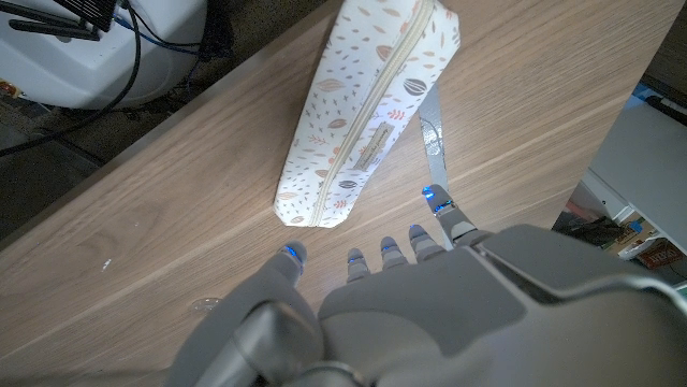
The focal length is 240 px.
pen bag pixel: (360, 113)
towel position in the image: Not found
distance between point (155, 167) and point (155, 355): 51.6 cm
